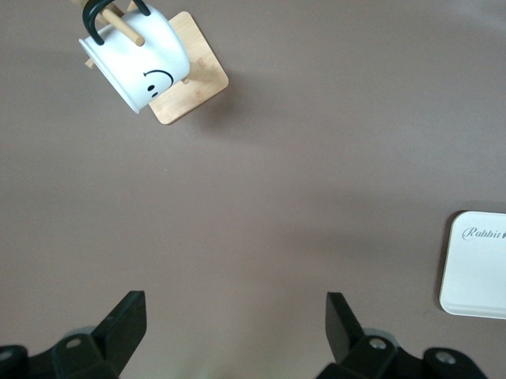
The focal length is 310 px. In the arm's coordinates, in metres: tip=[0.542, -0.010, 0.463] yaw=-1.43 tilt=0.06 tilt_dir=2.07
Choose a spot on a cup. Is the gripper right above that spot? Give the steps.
Cup: pixel (143, 71)
Going straight down, the gripper lands at: (263, 198)
Error right in the image ≈ -0.113 m
Error up in the image ≈ 0.174 m
Image right, in the arm's axes = (cos(yaw), sin(yaw)) = (cos(-1.43), sin(-1.43)) = (0.140, -0.990)
Image up, in the arm's axes = (-sin(yaw), cos(yaw)) = (0.990, 0.140)
Move = error right * image right + error up * image up = -0.113 * (0.140, -0.990) + 0.174 * (0.990, 0.140) = (0.156, 0.136) m
New position = tip + move = (0.542, -0.010) + (0.156, 0.136) = (0.698, 0.126) m
Length of the move = sqrt(0.156^2 + 0.136^2) = 0.207 m
Lined up (within 0.02 m)? 0.207 >= 0.02, so no
